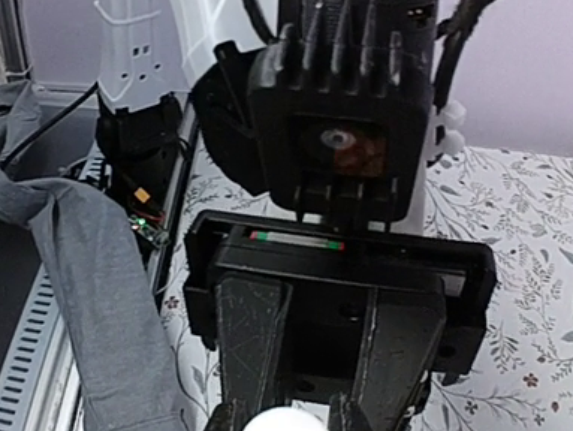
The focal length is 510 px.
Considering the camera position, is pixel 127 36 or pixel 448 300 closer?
pixel 448 300

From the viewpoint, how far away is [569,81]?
730 millimetres

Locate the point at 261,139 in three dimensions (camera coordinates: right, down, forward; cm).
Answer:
(-0.5, -1.6, 10.5)

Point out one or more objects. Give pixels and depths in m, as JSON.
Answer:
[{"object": "sleeve", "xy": [99, 315], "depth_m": 0.427}]

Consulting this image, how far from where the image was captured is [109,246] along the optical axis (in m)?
0.467

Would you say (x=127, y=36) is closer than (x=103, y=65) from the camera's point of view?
Yes

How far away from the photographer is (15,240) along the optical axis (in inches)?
20.59

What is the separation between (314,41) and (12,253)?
1.731ft

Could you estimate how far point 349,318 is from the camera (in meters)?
0.147

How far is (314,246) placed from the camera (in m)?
0.156

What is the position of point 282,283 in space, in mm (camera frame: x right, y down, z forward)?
(-1, 19, 143)

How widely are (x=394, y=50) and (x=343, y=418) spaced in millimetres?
66

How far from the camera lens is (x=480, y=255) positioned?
15.4 cm

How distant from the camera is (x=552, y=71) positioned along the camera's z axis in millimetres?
718

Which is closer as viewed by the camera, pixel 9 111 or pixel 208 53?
pixel 208 53

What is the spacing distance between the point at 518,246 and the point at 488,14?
0.332 m

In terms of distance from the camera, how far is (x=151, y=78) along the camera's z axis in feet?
1.496
